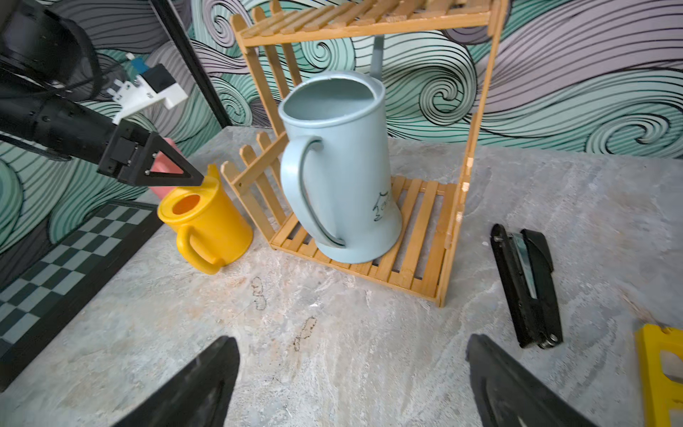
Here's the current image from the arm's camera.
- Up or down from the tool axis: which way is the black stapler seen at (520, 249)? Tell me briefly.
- You'd move down.
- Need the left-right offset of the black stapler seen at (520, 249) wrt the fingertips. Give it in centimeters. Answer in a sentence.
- I need to move sideways to line up with the black stapler seen at (520, 249), and the move is 23 cm to the right.
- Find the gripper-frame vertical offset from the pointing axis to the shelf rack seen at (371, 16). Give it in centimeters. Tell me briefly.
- Move 14 cm up.
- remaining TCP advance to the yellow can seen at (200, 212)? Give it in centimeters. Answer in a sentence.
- The yellow can seen at (200, 212) lies ahead of the gripper tips, along the gripper axis, by 25 cm.
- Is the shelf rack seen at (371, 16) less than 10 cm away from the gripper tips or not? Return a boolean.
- False
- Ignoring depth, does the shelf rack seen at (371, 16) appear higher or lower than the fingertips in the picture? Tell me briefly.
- In the picture, the shelf rack seen at (371, 16) appears higher than the fingertips.
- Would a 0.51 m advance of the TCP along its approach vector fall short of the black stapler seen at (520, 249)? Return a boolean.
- False
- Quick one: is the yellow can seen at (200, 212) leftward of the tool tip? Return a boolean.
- True
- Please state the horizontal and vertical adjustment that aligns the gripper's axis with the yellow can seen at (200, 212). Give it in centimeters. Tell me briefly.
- Shift 22 cm to the left and 7 cm down.
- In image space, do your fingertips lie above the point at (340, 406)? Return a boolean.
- True.
